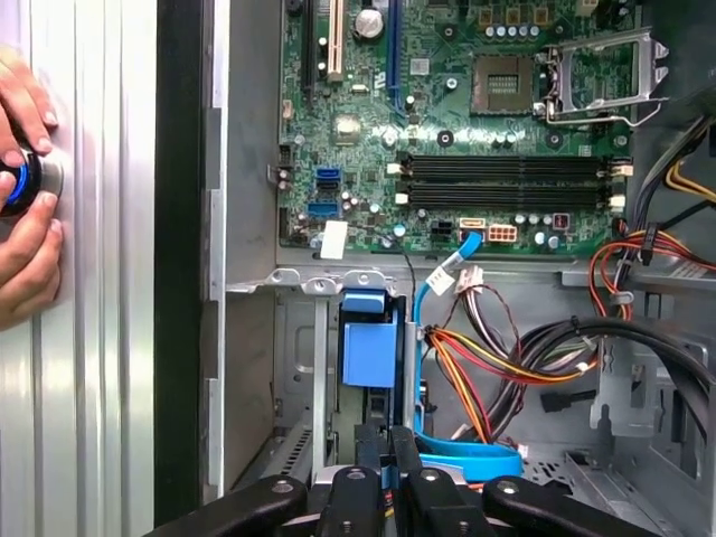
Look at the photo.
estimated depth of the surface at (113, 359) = 36.4 centimetres
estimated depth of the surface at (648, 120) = 29.7 centimetres
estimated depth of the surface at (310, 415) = 34.1 centimetres
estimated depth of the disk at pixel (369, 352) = 18.2 centimetres
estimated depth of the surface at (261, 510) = 9.6 centimetres
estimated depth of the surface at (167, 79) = 17.0 centimetres
